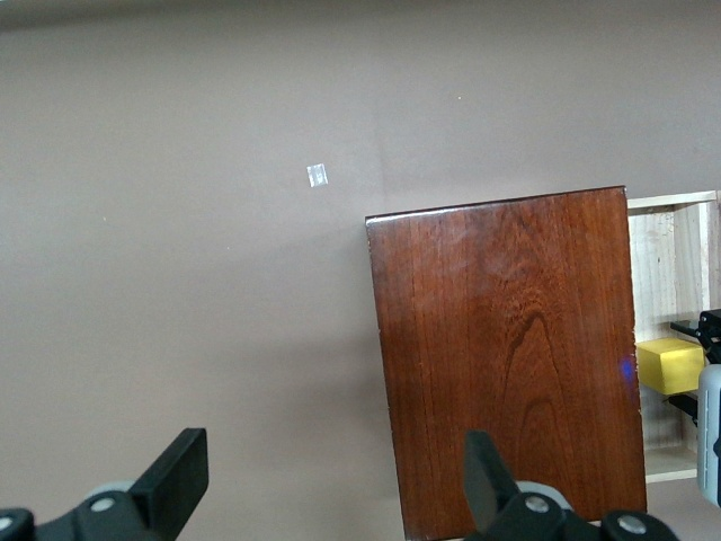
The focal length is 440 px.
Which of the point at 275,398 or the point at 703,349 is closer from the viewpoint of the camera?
the point at 703,349

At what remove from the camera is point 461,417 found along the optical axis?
44.0cm

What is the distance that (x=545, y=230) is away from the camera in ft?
1.393

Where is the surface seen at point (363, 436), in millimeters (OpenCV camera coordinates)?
(-1, 244, 659)

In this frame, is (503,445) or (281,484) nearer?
(503,445)

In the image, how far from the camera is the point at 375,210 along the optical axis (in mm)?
629

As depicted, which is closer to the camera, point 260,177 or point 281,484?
point 260,177

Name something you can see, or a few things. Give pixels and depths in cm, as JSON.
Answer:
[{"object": "box", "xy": [507, 351], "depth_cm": 43.5}]

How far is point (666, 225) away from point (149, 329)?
0.705m

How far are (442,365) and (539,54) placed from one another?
0.469 meters

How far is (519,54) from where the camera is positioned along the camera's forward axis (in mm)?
610

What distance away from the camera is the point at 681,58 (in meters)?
0.612

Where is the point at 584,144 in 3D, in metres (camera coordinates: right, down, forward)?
(0.316, -0.187, 0.622)

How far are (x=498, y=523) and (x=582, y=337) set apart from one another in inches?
15.19

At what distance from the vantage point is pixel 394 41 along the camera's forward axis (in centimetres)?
60.8

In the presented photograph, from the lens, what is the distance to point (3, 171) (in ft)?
2.039

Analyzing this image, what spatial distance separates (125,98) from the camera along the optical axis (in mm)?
613

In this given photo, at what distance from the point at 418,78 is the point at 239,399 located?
53.5cm
